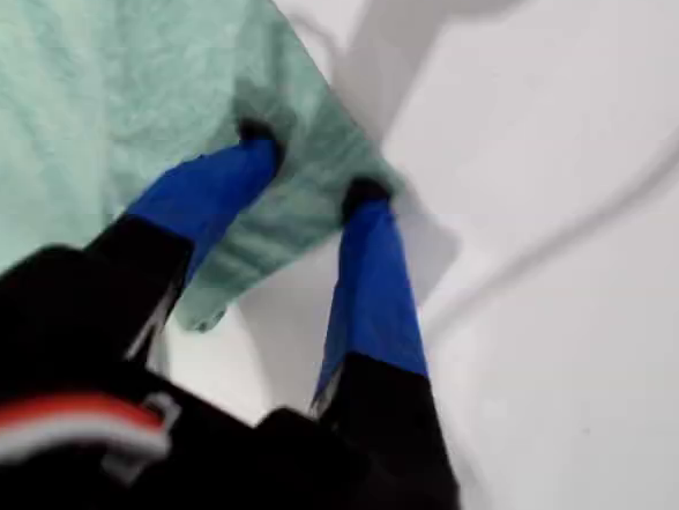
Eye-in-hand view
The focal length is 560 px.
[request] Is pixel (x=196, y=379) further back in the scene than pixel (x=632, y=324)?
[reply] Yes
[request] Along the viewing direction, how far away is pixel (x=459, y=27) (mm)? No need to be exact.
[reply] Close to 182 mm.
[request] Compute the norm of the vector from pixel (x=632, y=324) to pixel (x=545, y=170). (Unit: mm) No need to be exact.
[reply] ~63 mm
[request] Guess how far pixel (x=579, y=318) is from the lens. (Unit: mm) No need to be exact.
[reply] Around 204 mm.
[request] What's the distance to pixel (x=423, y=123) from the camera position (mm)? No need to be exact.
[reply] I'd say 197 mm.
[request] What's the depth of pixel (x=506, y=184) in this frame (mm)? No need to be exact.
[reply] 195 mm from the camera.
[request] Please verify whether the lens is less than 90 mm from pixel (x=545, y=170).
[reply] No
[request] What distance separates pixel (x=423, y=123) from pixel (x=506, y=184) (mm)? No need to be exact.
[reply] Roughly 36 mm.
